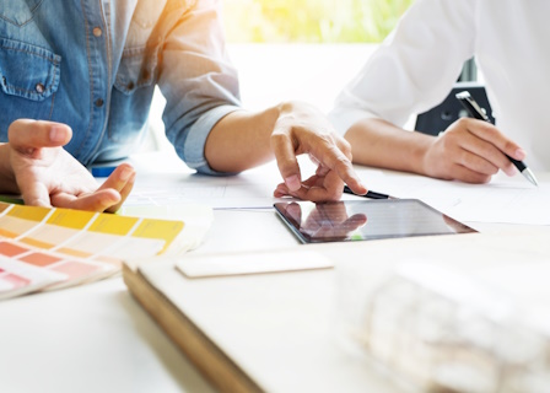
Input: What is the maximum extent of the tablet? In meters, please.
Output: Probably 0.23 metres.
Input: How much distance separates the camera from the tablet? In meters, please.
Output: I'd say 1.22 metres.
